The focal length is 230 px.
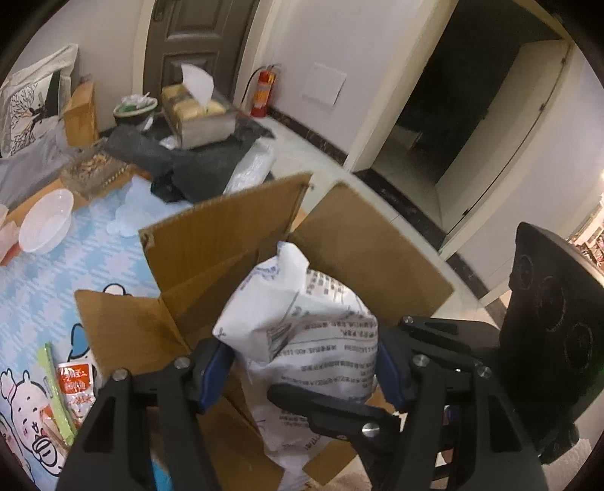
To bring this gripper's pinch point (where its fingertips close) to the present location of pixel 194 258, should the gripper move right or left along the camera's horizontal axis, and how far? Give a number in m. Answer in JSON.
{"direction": "left", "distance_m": 0.076}

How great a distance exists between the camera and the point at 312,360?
0.093 m

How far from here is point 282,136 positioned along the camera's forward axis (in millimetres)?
1623

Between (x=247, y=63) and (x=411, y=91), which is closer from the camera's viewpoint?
(x=411, y=91)

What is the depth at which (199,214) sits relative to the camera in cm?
12.4

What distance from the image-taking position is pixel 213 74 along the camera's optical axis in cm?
143.9

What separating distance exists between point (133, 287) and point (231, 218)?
0.213 metres

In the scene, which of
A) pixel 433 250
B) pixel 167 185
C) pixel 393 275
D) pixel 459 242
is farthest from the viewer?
pixel 433 250

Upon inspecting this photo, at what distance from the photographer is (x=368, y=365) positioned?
0.306 ft

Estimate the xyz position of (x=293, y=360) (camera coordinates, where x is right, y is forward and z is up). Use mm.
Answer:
(-4, 94, -45)

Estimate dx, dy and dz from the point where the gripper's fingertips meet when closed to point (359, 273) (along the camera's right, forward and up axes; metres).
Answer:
(0.052, 0.071, 0.019)

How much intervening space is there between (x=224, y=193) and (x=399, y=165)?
2.066 metres

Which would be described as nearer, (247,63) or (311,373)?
(311,373)

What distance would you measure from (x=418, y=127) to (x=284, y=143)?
5.583ft

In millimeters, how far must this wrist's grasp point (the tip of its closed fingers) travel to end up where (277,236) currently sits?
103

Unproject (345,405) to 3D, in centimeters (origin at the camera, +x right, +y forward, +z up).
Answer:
(1.9, 8.2, -6.3)

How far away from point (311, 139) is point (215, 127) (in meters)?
1.507

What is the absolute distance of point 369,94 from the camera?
3.758 feet

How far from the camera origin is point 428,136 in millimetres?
2175

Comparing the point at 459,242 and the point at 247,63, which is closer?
the point at 459,242

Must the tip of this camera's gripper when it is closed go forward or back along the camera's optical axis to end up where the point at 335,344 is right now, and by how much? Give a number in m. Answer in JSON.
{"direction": "back", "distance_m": 0.037}

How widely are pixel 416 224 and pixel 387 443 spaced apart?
5.161 ft

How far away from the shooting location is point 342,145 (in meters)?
1.490

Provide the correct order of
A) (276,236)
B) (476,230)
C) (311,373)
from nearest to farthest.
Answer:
1. (311,373)
2. (276,236)
3. (476,230)

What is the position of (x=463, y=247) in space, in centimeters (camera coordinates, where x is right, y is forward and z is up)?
(100.9, 118.1, 5.4)

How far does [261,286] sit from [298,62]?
192.8 centimetres

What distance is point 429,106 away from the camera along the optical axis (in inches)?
73.18
